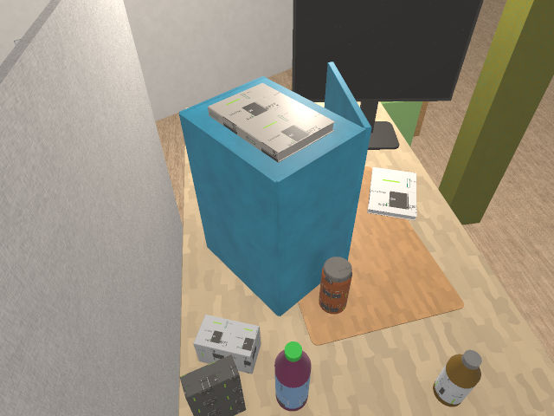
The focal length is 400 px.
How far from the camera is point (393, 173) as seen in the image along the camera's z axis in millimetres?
1265

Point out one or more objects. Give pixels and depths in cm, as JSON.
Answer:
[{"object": "book", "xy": [271, 120], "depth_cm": 72.9}, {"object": "bottle", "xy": [292, 377], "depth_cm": 68.3}]

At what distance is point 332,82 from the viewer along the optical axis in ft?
3.030

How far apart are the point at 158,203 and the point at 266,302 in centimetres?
75.9

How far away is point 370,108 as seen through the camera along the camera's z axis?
1.375m

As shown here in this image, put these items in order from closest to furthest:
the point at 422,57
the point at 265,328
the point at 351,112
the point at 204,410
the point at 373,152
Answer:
1. the point at 204,410
2. the point at 351,112
3. the point at 265,328
4. the point at 422,57
5. the point at 373,152

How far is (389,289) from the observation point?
0.976 m

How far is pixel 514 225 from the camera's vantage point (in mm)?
2295

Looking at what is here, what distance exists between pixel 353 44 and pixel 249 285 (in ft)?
2.579

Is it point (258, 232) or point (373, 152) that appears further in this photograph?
point (373, 152)

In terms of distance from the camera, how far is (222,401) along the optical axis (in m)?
0.708

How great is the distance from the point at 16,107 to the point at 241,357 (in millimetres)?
578

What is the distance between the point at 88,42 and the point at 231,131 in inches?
17.92

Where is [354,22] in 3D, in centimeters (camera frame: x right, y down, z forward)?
(22.7, -54.4, 116.4)

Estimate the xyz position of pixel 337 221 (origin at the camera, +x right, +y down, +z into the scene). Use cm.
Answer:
(13.1, 2.9, 86.7)

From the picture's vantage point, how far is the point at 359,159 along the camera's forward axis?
78.7 centimetres

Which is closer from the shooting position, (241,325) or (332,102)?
(241,325)

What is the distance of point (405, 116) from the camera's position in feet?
6.931
